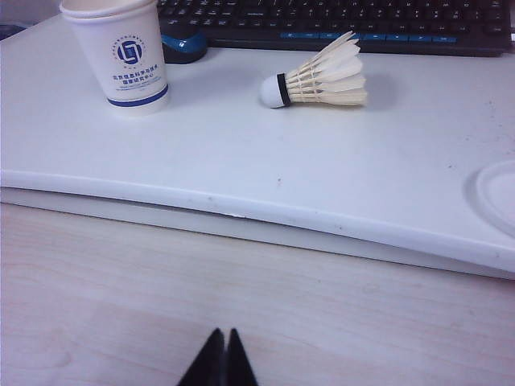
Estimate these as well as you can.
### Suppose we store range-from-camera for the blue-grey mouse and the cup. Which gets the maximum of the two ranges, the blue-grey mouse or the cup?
the blue-grey mouse

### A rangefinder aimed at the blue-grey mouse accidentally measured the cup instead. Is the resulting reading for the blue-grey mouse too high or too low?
too low

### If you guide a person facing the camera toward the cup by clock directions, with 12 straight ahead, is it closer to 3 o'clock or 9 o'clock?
3 o'clock

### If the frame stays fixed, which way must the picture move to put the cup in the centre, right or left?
right

